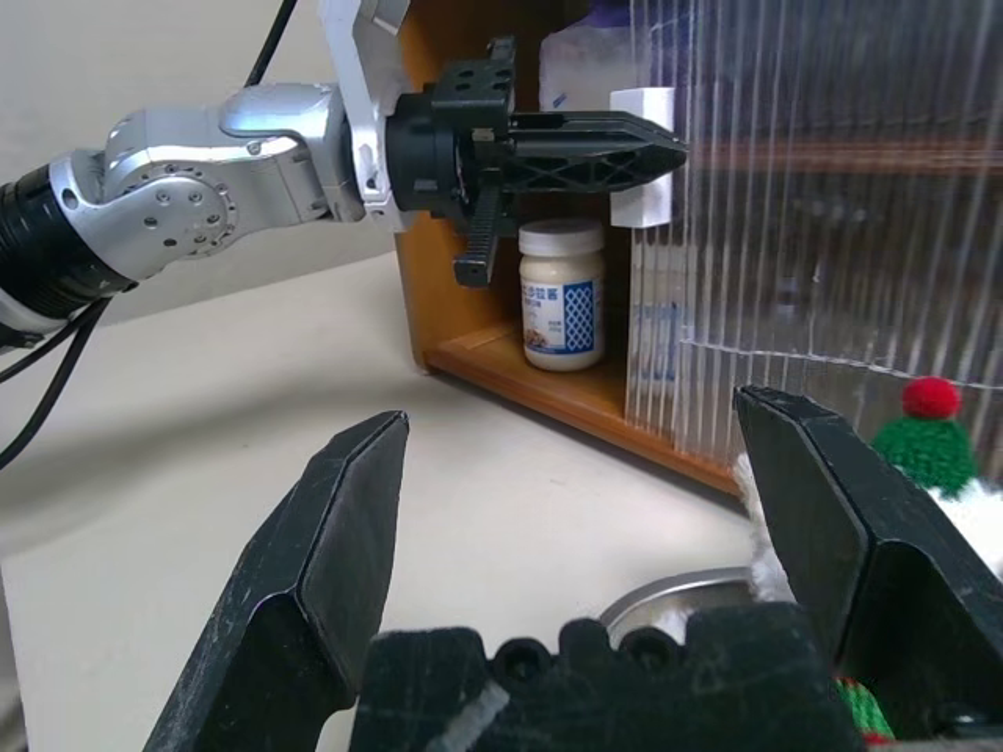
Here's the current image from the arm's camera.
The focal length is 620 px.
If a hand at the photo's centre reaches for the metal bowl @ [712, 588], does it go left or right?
Right

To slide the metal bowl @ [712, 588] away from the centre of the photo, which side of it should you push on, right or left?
Left

